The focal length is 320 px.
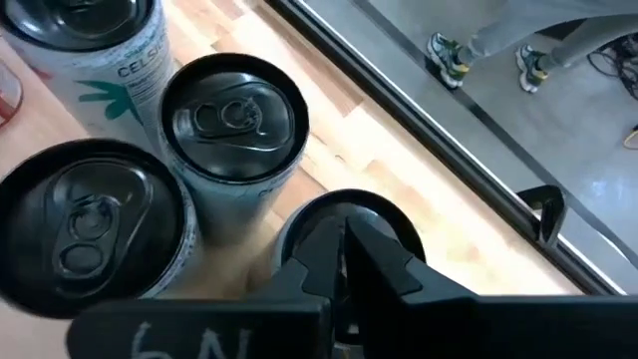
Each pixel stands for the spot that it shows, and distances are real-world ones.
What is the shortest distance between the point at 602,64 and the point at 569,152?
84.1 cm

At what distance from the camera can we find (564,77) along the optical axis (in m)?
1.916

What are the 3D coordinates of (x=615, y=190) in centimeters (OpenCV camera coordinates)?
(159.8, 7.6, 171.6)

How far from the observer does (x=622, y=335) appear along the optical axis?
1.42 inches

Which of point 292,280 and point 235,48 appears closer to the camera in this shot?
point 292,280

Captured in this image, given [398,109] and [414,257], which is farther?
[398,109]

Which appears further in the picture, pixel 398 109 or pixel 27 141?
pixel 398 109

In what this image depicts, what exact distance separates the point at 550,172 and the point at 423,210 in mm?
1675

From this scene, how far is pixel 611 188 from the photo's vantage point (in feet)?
5.626

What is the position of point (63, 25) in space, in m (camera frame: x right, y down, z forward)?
(-0.091, -0.054, 0.115)

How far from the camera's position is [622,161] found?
5.926ft

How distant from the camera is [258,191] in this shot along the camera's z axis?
12.4 centimetres

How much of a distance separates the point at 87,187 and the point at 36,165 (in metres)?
0.016

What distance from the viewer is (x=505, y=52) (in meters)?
1.835

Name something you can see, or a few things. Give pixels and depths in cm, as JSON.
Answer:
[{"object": "slim can", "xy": [339, 200], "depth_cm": 12.1}]

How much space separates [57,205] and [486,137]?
1767 millimetres

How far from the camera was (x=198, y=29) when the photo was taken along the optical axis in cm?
35.7

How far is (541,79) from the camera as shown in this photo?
65.83 inches
